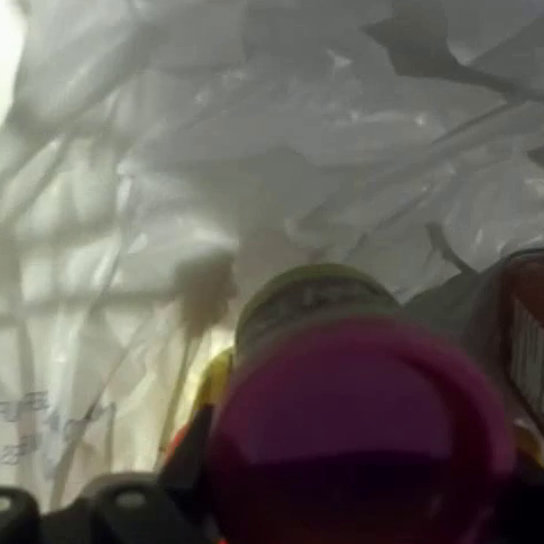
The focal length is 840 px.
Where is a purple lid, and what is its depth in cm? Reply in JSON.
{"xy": [358, 454], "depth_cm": 14.0}
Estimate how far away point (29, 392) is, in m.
0.234
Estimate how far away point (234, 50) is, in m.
0.215
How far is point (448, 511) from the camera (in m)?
0.141
